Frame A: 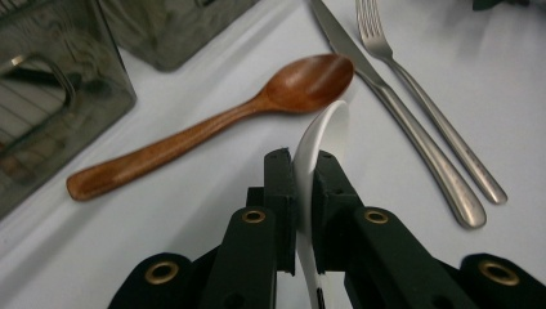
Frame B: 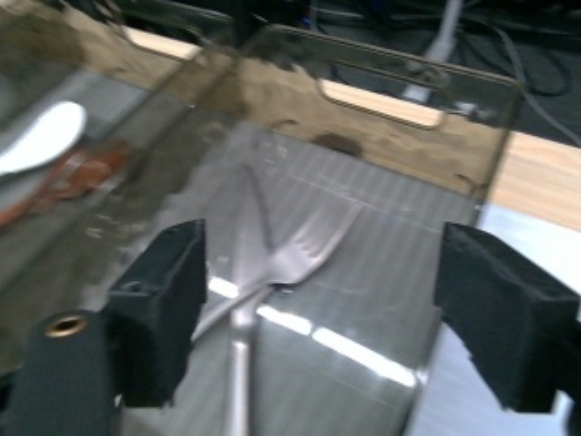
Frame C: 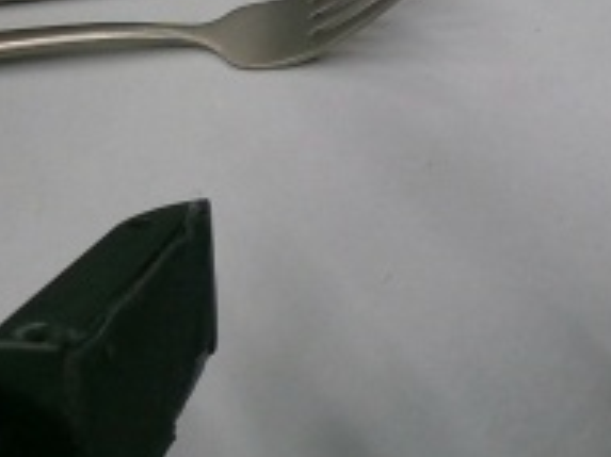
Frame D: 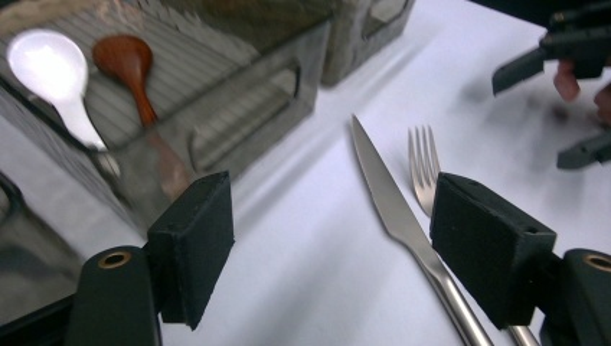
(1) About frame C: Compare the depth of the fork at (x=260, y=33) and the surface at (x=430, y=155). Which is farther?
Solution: The fork at (x=260, y=33) is farther.
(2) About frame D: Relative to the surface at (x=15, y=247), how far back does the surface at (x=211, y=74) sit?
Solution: About 101 millimeters further away.
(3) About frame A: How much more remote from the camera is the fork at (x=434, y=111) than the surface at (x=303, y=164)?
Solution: I'd say 104 millimeters.
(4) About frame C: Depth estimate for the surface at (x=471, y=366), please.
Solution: Its depth is about 119 millimeters.
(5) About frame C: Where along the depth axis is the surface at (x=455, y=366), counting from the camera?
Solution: 120 millimeters from the camera.
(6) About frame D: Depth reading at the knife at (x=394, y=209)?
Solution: It's about 193 millimeters away.
